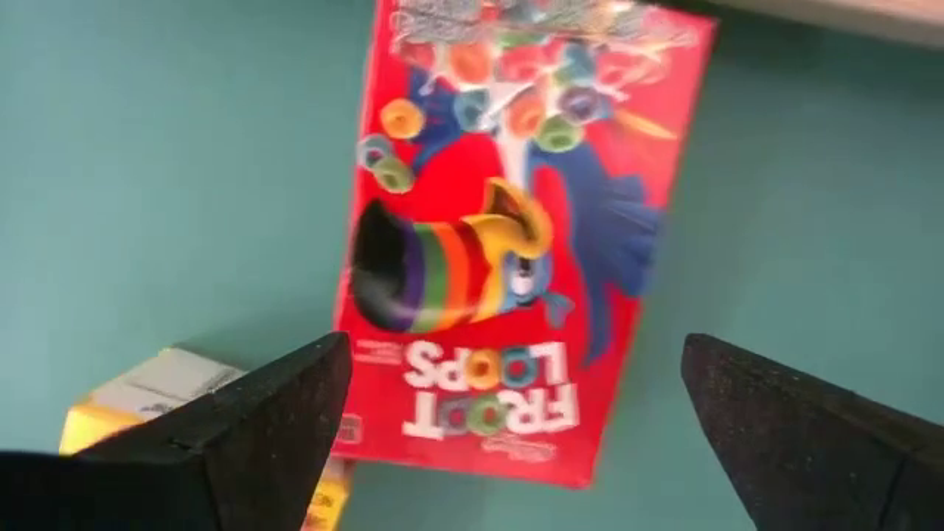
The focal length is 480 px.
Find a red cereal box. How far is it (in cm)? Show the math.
Pixel: (528, 98)
Endpoints: (352, 211), (653, 251)
Apparent size = sqrt((653 - 352)^2 + (251 - 211)^2) = 304 px
Real size: about 7.2 cm
Distance = focal length * real size / apparent size = 480 * 7.2 / 304 = 11.4 cm
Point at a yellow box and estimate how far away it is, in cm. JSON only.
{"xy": [179, 375], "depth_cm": 13.8}
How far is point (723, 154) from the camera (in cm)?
14.9
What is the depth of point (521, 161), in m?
0.109
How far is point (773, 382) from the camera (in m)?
0.079
